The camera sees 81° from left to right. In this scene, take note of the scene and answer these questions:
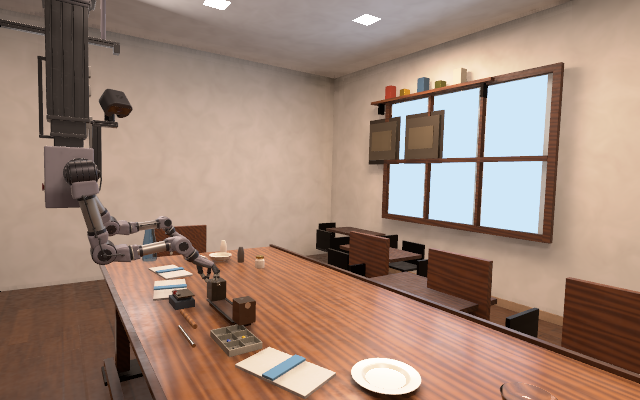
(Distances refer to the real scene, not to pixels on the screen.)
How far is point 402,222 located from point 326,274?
11.403 feet

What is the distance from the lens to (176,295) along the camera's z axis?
1942mm

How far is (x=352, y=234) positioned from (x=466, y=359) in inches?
93.35

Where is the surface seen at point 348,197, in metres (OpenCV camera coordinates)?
(0.531, -0.047, 7.011)

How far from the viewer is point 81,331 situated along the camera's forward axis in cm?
357.8

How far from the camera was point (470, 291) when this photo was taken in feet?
8.92

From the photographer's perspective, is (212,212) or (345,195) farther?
(345,195)

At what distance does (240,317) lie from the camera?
1658 millimetres

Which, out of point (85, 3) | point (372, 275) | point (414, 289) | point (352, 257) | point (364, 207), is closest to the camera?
point (85, 3)

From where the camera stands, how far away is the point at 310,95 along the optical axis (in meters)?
7.03

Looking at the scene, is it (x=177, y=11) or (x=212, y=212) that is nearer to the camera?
(x=177, y=11)

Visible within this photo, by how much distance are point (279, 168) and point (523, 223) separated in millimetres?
4021

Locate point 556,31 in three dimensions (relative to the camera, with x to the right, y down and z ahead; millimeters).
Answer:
(2545, -1813, 4046)

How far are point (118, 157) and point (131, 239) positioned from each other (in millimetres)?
1189

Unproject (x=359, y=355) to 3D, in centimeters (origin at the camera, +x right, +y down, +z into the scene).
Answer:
(15.5, 61.0, 147.6)

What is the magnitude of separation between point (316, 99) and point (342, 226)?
245.6 cm

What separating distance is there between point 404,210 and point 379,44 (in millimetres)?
2443

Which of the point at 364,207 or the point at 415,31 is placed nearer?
the point at 415,31

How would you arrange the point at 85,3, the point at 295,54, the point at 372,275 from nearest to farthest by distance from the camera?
the point at 85,3, the point at 372,275, the point at 295,54

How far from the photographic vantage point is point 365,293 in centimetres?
226.2

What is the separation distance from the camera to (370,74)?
6.47 metres

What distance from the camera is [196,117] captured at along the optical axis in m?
5.87

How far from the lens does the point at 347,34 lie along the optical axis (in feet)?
16.48
